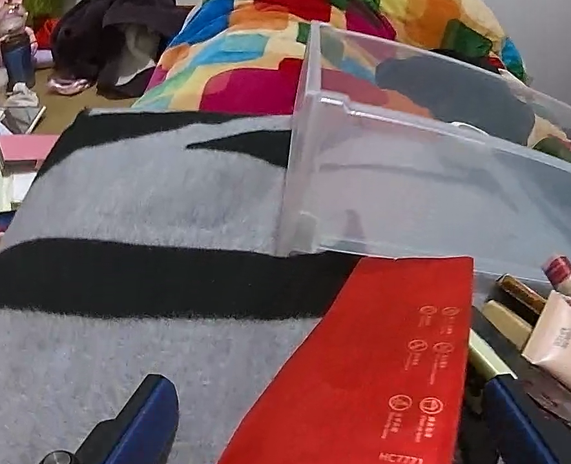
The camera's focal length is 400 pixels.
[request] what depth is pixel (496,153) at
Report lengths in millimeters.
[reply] Estimated at 138 millimeters.
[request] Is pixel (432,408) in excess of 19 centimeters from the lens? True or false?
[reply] False.
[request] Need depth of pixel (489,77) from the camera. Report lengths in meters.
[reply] Pixel (489,77) sits about 0.258 meters away.
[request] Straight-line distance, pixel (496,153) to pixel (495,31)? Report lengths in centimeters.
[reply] 93.9 centimeters or so.
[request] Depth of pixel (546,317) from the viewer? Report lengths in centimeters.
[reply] Depth: 12.2 centimeters.
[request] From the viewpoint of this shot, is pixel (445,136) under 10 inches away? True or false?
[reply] True.
